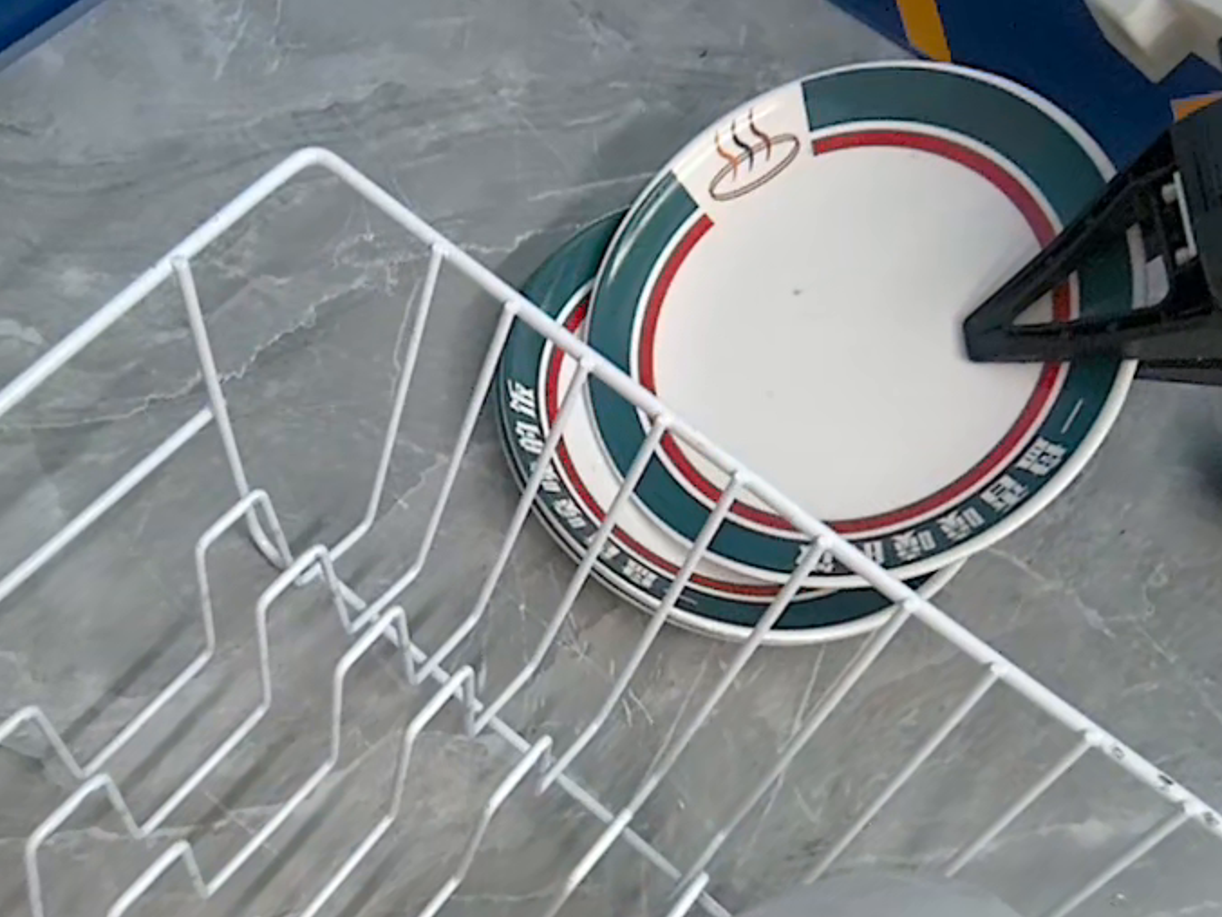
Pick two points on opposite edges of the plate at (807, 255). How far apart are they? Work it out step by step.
Physical size ~ 17.1 cm
Opposite edges: (704, 135), (1096, 440)
Size in the image = sqrt((1096 - 704)**2 + (440 - 135)**2) = 497 px
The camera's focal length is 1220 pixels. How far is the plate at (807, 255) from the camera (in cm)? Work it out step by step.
Distance from the camera = focal length * physical size / size in the image = 1220 * 17.1 / 497 = 42.0 cm
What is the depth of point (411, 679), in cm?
40.5
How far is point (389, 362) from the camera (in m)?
0.459
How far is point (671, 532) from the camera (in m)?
0.412
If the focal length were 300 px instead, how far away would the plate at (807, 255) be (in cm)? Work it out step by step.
Distance from the camera = focal length * physical size / size in the image = 300 * 17.1 / 497 = 10.3 cm
